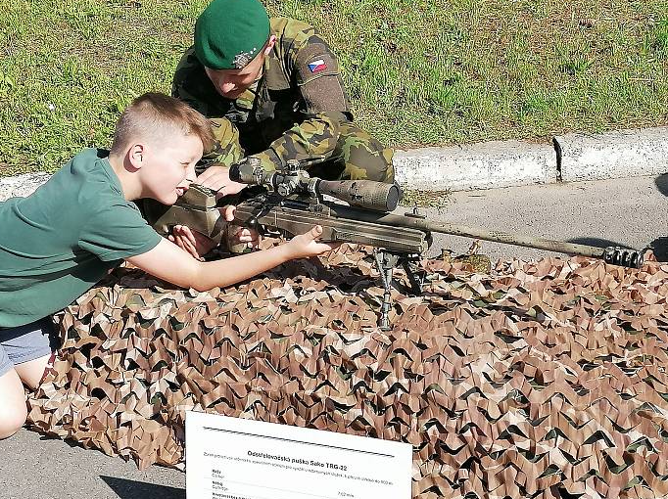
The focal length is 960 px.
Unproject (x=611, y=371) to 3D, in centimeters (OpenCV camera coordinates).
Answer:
(80, 35, 279)

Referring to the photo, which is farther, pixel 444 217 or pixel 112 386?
pixel 444 217

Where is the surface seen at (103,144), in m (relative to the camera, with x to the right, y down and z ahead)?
(-1.37, -0.62, 5.65)

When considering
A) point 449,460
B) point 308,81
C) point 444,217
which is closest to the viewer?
point 449,460

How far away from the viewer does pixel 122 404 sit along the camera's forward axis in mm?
3228

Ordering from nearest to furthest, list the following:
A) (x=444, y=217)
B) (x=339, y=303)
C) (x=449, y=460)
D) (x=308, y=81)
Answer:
(x=449, y=460), (x=339, y=303), (x=308, y=81), (x=444, y=217)

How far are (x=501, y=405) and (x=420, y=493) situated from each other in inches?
13.7

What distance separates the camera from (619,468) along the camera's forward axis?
2.59 m

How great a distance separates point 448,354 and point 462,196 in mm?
2721

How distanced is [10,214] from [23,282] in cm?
24

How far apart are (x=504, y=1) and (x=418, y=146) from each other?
209 cm

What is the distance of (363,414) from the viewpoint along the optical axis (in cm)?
286

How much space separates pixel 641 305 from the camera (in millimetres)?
3224

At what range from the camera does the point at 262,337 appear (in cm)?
302

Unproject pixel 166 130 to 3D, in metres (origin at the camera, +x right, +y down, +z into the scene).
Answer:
(-0.56, -0.40, 3.19)

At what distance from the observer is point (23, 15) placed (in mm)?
6726

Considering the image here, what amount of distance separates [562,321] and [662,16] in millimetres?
4741

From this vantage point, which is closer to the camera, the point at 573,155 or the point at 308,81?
the point at 308,81

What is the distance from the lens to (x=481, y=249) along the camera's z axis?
4.67 m

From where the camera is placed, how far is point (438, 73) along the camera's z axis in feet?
20.9

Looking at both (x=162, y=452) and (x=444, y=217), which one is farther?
(x=444, y=217)

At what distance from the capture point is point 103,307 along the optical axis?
10.8 ft

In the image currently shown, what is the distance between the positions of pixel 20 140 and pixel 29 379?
100 inches
